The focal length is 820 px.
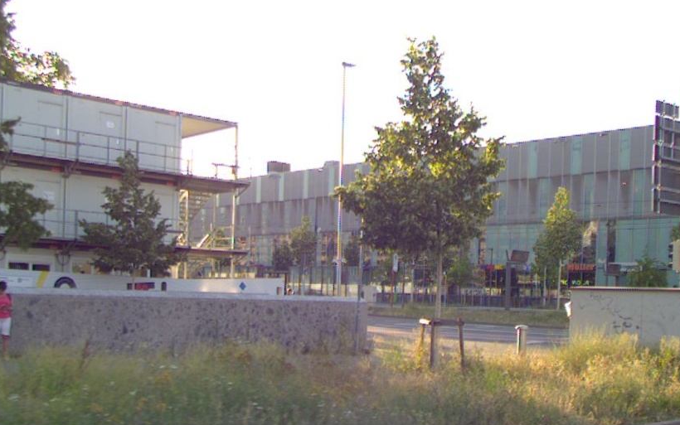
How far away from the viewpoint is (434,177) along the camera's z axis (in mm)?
14624

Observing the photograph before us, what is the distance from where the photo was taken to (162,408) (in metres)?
6.52

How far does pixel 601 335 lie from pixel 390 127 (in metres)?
5.56

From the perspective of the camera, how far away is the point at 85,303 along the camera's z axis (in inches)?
683

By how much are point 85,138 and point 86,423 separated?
2733cm

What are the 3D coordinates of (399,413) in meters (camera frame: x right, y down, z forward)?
(0.52, 1.71, 7.17)

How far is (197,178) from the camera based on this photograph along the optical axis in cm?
3480

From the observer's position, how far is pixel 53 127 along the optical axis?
101 feet

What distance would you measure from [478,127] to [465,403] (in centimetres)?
720

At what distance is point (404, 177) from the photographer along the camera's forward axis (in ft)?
48.4

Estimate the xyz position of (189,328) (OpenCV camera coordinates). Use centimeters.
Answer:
(-352, 261, 1893)

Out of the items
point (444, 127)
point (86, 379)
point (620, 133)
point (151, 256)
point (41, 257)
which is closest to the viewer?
point (86, 379)

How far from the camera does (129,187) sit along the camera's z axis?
29.0m

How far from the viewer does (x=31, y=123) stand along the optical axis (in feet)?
99.1

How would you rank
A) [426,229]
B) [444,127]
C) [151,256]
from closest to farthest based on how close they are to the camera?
[426,229] → [444,127] → [151,256]

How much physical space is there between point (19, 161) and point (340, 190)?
742 inches

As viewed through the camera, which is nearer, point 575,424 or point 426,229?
point 575,424

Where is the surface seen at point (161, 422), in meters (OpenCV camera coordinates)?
(-1.52, 1.72, 6.81)

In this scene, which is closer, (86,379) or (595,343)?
(86,379)

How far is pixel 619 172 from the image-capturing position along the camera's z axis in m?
80.7

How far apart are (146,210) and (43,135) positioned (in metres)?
5.07

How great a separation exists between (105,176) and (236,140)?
21.3ft

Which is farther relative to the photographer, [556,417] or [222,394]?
[556,417]
